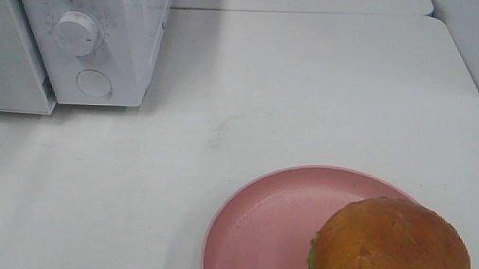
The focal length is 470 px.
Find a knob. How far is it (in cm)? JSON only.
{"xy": [77, 31], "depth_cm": 43.5}
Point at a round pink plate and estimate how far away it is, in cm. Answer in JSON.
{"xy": [262, 230], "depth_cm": 42.8}
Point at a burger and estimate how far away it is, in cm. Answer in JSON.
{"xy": [376, 242], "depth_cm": 30.5}
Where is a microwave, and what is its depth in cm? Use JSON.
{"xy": [26, 48], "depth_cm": 47.0}
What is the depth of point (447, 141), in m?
0.518
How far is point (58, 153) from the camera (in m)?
0.498
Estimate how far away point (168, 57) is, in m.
0.613
